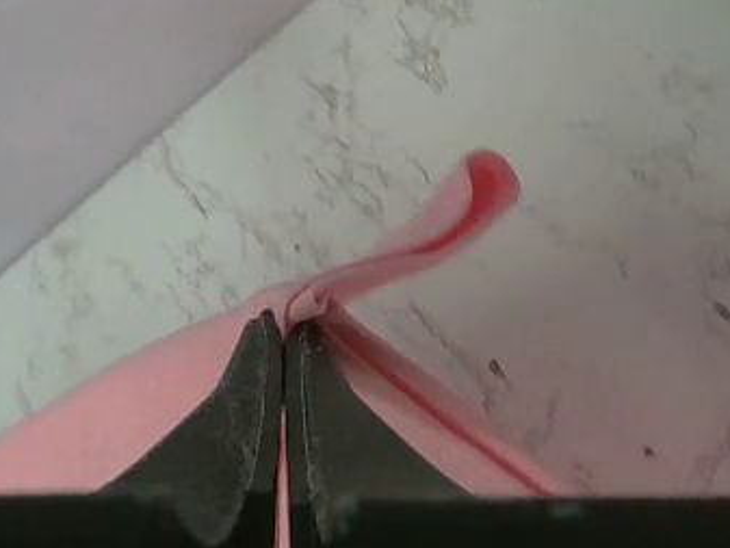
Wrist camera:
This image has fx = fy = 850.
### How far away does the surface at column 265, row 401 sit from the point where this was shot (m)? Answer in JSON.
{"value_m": 0.105}

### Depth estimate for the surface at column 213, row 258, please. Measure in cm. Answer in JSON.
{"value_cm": 66.6}

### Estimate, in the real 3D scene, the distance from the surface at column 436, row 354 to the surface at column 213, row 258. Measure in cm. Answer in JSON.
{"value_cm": 22.0}

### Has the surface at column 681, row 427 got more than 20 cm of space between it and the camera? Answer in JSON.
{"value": true}

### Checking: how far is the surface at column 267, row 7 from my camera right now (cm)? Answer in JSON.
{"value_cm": 63.6}

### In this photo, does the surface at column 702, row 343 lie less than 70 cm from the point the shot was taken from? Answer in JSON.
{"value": true}

